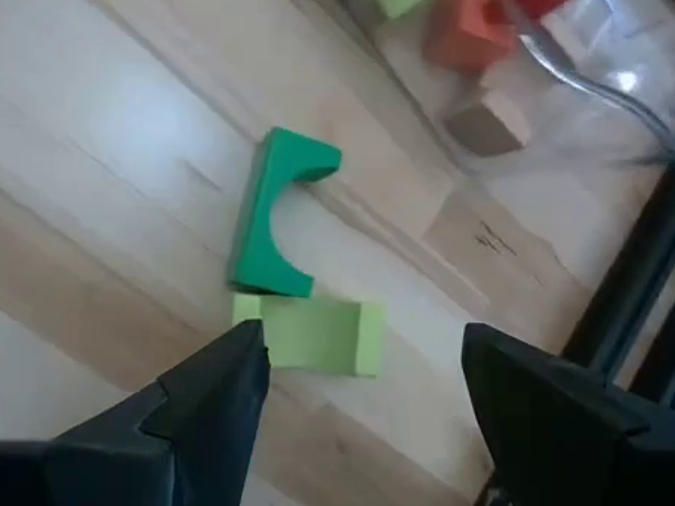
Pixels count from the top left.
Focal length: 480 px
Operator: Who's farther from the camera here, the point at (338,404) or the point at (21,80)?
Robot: point at (338,404)
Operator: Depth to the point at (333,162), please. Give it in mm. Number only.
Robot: 189
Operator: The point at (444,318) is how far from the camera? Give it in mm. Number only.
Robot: 237
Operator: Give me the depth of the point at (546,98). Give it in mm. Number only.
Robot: 249
